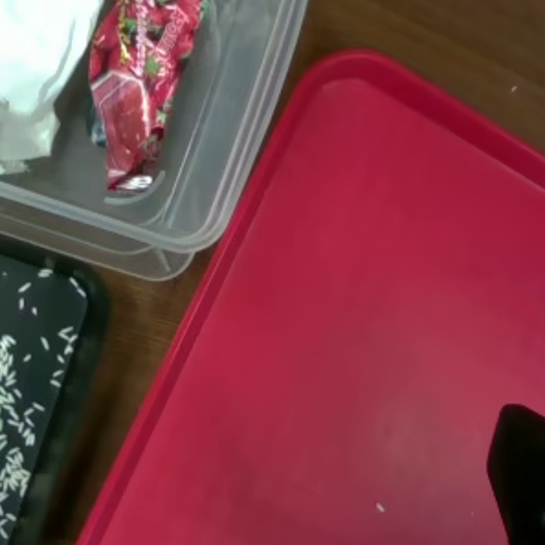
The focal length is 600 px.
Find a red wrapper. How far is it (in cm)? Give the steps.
Pixel: (142, 43)
Endpoints: (90, 65), (174, 91)
Span in pixels = √((174 - 90)² + (91 - 65)²) = 88 px
Actual span ≈ 4.7 cm
Depth = focal length · actual span / span in pixels = 600 · 4.7 / 88 = 32.0 cm
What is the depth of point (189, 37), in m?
0.329
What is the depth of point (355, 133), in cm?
37.5
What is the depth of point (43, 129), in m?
0.310
